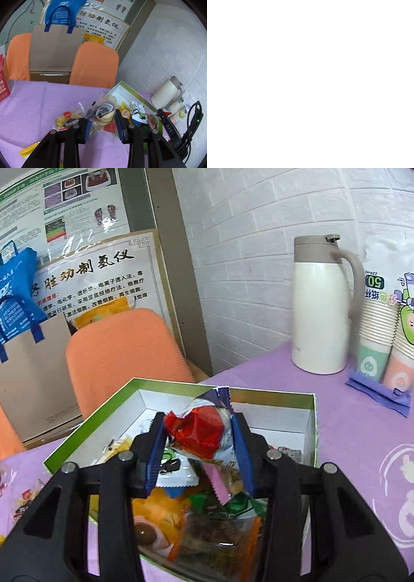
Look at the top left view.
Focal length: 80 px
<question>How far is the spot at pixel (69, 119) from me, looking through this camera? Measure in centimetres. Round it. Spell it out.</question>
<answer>Eighteen centimetres.</answer>
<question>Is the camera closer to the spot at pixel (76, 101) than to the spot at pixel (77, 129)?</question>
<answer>No.</answer>
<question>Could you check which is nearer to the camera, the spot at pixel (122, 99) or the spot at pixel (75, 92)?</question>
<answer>The spot at pixel (75, 92).</answer>
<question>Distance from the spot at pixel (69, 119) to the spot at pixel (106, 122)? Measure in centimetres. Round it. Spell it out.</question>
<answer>Thirteen centimetres.</answer>
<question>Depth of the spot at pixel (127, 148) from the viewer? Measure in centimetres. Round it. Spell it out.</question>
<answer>Twenty-one centimetres.</answer>
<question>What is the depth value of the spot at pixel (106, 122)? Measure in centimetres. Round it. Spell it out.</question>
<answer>Ten centimetres.</answer>
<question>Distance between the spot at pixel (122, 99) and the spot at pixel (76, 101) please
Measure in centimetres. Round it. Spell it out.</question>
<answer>Twenty-two centimetres.</answer>
